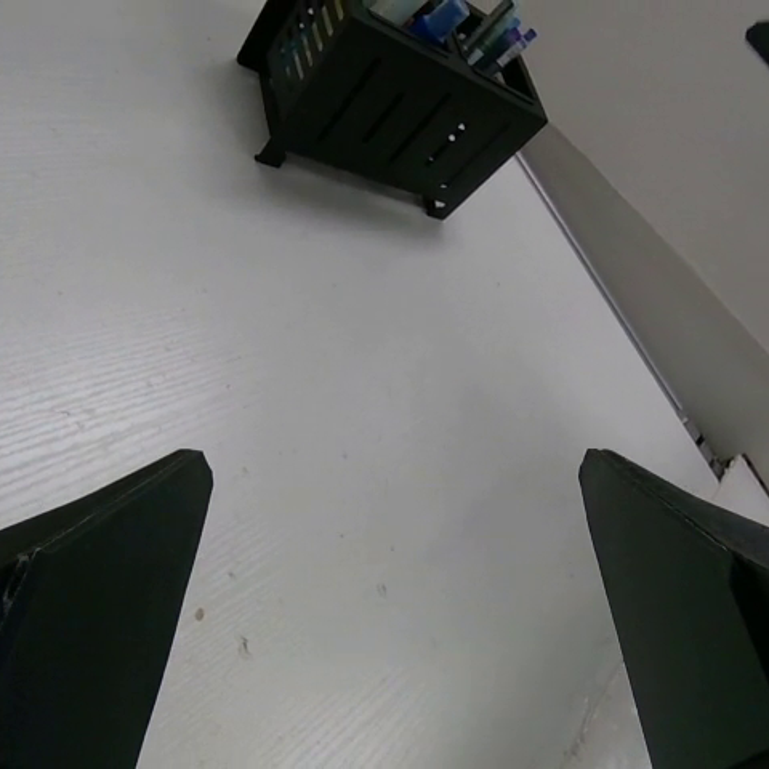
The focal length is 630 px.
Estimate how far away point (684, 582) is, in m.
0.094
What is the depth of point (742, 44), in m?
0.638
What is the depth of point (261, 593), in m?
0.319
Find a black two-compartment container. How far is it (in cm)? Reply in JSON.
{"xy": [383, 104], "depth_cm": 43.4}
